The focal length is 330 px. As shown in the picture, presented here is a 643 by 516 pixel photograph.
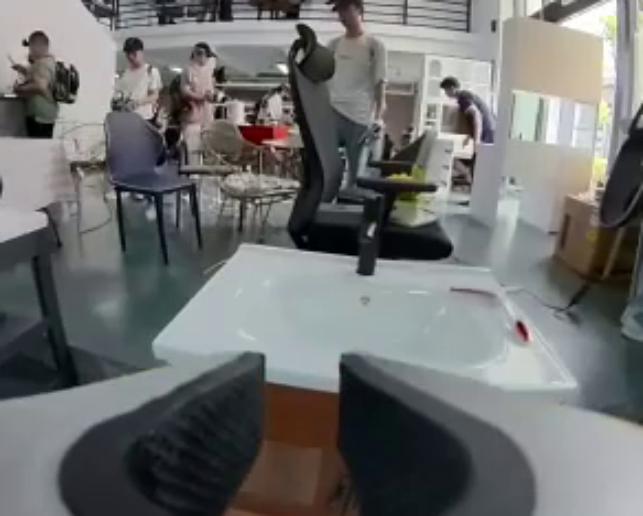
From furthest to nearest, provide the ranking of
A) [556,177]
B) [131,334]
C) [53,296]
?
[556,177]
[131,334]
[53,296]

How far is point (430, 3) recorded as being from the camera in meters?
5.00

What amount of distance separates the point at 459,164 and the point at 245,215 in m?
3.59

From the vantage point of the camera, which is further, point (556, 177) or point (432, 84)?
point (432, 84)

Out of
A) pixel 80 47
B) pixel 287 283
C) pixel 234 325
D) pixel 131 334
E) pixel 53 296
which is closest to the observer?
pixel 234 325

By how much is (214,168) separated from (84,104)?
3301 mm

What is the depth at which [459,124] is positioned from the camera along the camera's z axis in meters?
4.42

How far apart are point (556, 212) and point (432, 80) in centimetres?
251.9

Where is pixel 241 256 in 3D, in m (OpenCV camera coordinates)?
(-0.189, 0.000, 0.775)

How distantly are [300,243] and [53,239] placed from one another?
1639 mm

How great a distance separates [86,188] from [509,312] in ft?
12.91

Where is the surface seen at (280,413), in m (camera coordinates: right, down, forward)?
(-0.056, 0.227, 0.476)

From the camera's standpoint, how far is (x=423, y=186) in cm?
91.6

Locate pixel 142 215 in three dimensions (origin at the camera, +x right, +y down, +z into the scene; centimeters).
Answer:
(-146.5, -31.0, 248.5)

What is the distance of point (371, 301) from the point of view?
71.3cm

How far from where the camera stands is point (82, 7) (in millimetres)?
3108

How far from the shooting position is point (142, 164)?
1.83 m

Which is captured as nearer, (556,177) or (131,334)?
(131,334)

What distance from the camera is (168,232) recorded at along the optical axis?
7.158 feet

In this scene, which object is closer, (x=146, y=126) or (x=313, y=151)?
(x=313, y=151)

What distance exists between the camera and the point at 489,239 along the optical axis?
9.008ft

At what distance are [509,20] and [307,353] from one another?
3.33 metres

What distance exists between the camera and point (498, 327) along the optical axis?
1.890ft
